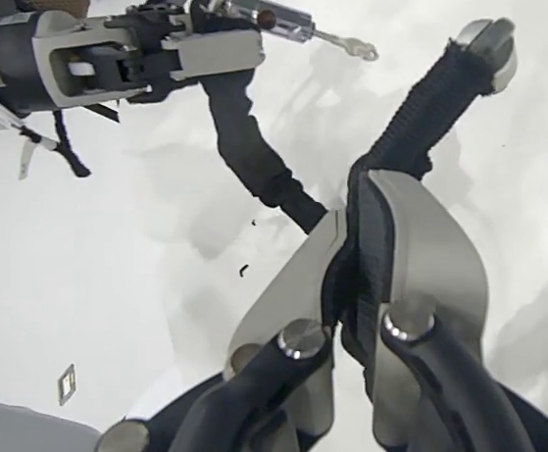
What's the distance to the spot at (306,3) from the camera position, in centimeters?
46.9 cm
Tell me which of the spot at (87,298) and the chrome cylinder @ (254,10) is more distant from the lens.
the spot at (87,298)
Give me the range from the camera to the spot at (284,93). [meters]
0.452 m
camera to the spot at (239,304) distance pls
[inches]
16.6 in
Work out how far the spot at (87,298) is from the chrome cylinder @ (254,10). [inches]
76.8 in
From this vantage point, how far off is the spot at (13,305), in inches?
99.7 in
